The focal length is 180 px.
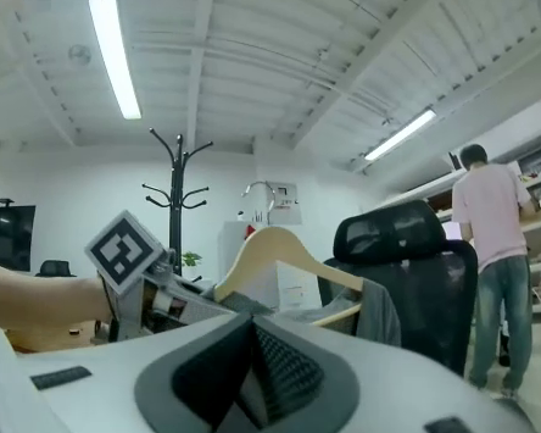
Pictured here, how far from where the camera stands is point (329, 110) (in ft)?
6.505

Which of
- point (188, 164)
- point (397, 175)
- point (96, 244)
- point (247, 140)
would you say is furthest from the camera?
point (397, 175)

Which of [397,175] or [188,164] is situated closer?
[188,164]

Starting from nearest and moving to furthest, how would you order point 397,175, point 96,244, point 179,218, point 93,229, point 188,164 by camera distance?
1. point 96,244
2. point 179,218
3. point 93,229
4. point 188,164
5. point 397,175

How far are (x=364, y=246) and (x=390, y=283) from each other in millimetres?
140

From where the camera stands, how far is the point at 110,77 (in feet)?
2.984

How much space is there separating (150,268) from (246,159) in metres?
2.538

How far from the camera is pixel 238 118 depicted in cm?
219.3

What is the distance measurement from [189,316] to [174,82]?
216.5 centimetres

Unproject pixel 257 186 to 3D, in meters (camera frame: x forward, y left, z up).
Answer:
(2.355, 0.160, 0.392)

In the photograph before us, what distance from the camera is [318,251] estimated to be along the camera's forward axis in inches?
94.12

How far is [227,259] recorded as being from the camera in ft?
5.088

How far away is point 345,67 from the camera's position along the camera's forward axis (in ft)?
5.214

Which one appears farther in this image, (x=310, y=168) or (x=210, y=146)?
(x=310, y=168)

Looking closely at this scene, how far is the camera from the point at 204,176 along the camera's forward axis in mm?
2213

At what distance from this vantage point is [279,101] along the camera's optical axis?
201.2cm

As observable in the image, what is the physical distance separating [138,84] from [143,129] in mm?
716

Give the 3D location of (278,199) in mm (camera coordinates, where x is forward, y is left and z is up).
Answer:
(2339, -102, 216)

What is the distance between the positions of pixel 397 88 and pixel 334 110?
34.64 inches

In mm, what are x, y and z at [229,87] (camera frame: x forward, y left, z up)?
(1716, 399, 1378)

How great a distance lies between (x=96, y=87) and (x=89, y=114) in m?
0.464

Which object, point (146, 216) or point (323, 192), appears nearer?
point (146, 216)

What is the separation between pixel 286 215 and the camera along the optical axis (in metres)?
2.326
